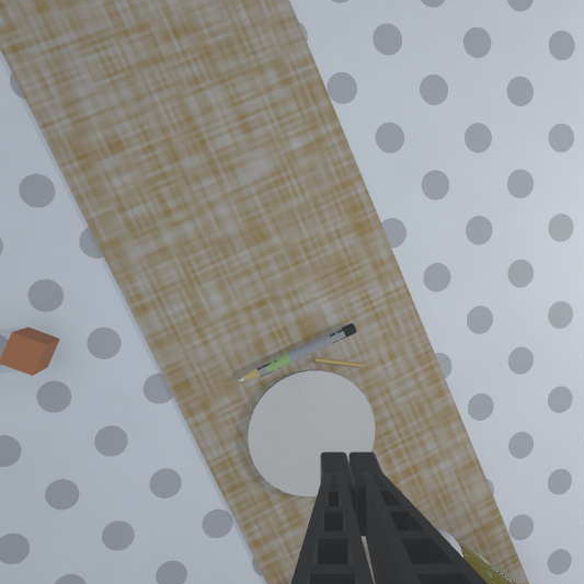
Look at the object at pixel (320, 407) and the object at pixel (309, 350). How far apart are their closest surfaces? 0.9 centimetres
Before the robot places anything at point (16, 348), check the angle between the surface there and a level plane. 0°
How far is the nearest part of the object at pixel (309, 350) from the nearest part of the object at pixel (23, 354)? 13.3 centimetres
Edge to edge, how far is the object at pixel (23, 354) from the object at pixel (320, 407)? 15.1 centimetres
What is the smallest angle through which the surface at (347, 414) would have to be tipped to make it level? 0°
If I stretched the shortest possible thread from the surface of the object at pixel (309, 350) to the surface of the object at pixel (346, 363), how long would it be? 0.5 centimetres
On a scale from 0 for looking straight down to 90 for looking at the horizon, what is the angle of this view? 8°
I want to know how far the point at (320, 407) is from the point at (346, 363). 4.0 centimetres
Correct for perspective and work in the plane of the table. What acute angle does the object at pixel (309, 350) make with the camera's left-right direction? 24°
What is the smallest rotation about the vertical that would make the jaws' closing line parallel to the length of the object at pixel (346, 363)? 9°
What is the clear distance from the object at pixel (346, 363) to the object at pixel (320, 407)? 0.6 centimetres
